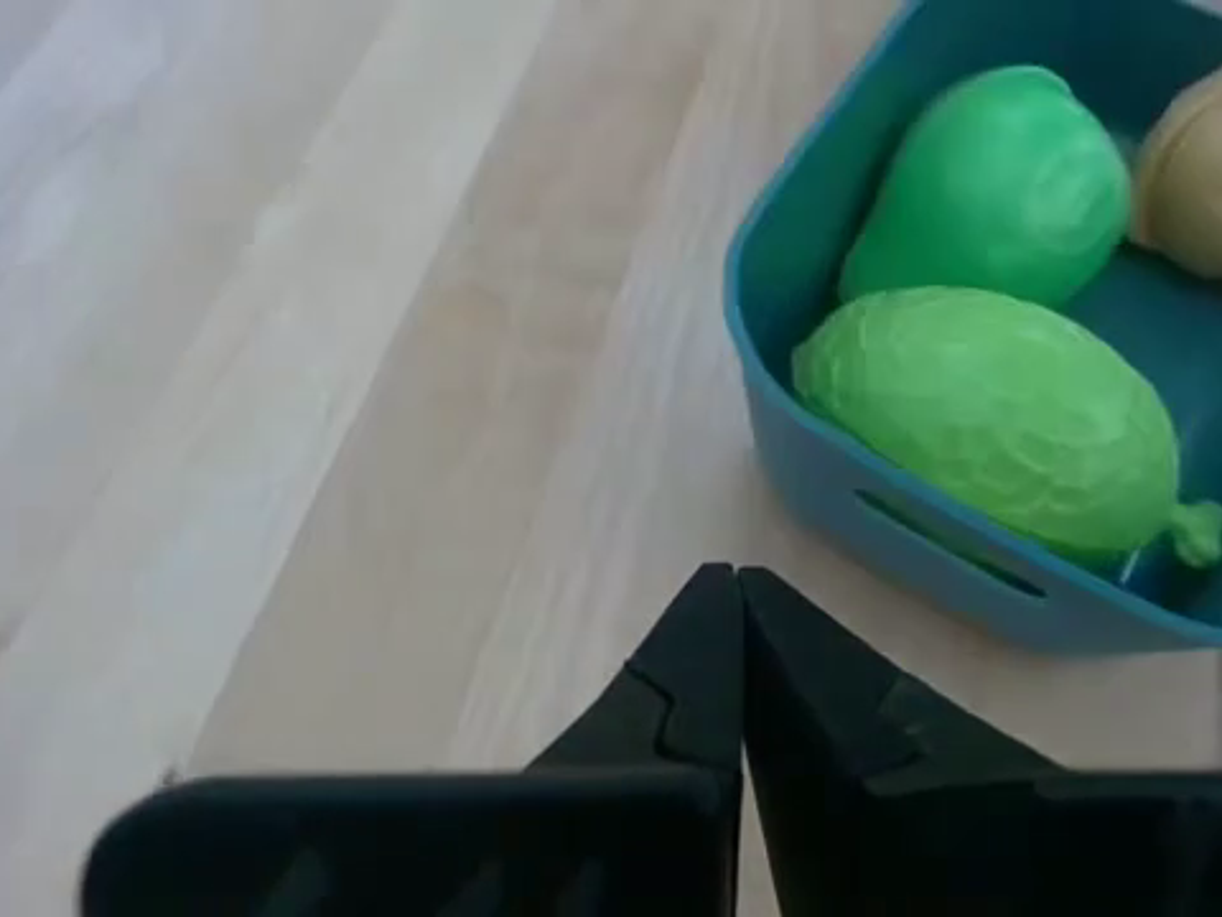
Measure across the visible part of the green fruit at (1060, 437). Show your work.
Actual size ≈ 7.9 cm
Edge pixels: (840, 310), (1219, 529)
Size in pixels = √((1219 - 840)² + (529 - 310)²) = 438 px
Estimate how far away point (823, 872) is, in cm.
6.9
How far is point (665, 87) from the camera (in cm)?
22.7
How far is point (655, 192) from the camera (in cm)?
21.2
